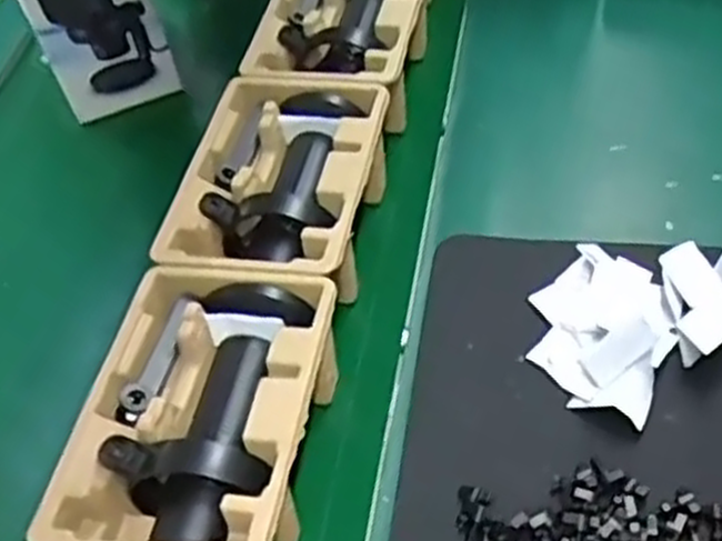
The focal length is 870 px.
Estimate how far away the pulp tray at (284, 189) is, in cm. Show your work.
Endpoints: (384, 88), (339, 301)
Real span: about 18.7 cm
Span in the image = sqrt((384 - 339)^2 + (301 - 88)^2) = 218 px
Depth = focal length * real span / span in the image = 870 * 18.7 / 218 = 74.6 cm
